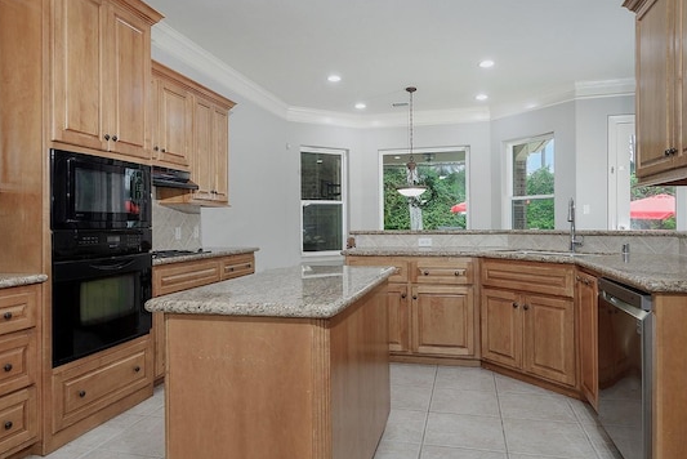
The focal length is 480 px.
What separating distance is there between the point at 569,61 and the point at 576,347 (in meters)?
3.12

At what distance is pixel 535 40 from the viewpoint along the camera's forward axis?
4375 millimetres

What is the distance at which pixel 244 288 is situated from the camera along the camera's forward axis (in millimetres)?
1792

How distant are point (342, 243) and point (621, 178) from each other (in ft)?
11.7

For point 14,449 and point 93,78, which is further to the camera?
point 93,78

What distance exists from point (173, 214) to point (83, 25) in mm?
1843

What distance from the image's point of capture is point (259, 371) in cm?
151

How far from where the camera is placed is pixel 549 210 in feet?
20.4

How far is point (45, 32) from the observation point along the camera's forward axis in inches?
89.5

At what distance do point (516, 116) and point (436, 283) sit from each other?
3626mm

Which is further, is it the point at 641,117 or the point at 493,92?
the point at 493,92

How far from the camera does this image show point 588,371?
9.63 ft

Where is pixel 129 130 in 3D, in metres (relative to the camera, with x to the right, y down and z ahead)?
(-1.31, -0.60, 2.87)

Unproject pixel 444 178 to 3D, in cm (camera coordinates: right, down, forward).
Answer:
(147, -75, 720)

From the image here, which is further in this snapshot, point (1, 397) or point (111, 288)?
point (111, 288)

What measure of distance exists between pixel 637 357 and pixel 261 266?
417cm

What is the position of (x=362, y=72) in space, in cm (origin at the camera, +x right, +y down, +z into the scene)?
(20, -167, 512)

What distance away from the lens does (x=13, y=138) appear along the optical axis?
2.33 meters

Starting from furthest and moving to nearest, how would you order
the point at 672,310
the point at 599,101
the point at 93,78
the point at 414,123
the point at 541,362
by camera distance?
the point at 414,123 → the point at 599,101 → the point at 541,362 → the point at 93,78 → the point at 672,310

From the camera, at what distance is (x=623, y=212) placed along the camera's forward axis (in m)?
5.64

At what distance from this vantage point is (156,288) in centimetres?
315

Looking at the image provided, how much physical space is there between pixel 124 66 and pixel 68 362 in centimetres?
171

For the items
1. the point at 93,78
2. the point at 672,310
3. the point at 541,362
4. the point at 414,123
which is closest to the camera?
the point at 672,310
